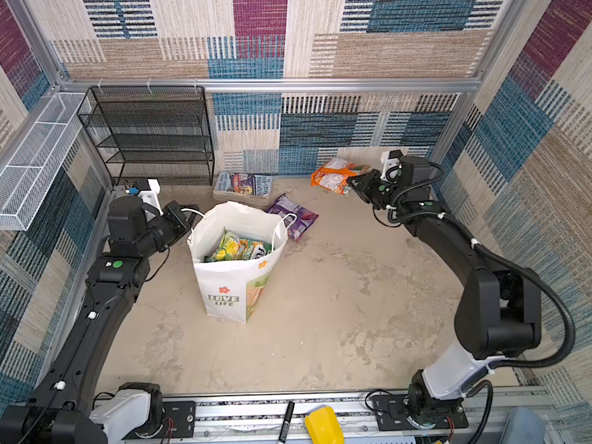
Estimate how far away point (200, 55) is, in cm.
91.9
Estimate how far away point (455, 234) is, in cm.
58.1
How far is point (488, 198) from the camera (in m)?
0.97
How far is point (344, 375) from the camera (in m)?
0.81
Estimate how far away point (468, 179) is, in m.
1.06
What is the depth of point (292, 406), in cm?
76.0
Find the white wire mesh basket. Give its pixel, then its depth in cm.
(48, 136), 86.1 cm
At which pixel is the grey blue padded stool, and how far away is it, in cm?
(523, 438), 69.5 cm
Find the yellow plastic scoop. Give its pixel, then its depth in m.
(325, 427), 0.733 m
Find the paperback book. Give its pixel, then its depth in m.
(247, 184), 1.193 m
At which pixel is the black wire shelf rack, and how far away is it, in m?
(131, 123), 1.076 m
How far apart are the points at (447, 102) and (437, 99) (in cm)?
3.6
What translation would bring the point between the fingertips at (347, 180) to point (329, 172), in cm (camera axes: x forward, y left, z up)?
5.9, 3.7, 2.7
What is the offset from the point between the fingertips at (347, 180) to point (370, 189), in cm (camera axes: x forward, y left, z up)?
-9.4, -3.0, -3.2
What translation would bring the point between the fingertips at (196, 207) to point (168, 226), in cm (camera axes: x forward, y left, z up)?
-10.1, 3.9, -3.8
